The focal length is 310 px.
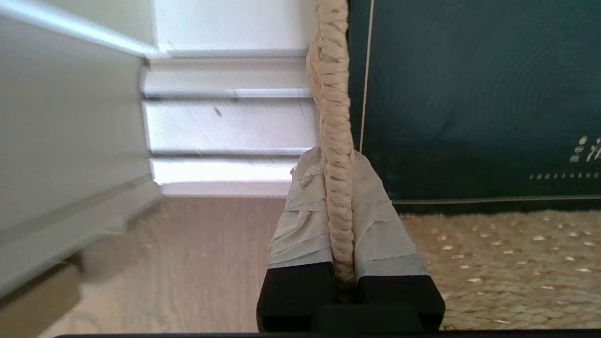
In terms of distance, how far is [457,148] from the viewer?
186mm

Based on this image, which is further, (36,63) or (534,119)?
(534,119)

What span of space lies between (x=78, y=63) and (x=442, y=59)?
0.188 meters

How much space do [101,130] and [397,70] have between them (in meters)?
0.166

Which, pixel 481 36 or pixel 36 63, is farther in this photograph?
pixel 481 36

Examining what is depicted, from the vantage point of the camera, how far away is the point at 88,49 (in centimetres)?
15.0

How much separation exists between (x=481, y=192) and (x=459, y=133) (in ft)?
0.136

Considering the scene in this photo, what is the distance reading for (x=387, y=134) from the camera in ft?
0.604

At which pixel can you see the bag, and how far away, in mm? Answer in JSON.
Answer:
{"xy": [469, 94], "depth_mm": 177}

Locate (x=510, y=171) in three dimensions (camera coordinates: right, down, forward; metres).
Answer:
(0.130, -0.001, 0.188)

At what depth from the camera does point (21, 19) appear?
11.9 centimetres

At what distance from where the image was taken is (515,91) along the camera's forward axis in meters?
0.176

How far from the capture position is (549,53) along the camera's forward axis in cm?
17.0

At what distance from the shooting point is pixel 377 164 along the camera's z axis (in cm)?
18.8

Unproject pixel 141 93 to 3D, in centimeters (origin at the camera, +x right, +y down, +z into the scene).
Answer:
(-9.9, -5.0, 19.0)

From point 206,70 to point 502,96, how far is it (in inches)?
6.93

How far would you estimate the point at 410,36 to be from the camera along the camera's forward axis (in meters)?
0.167
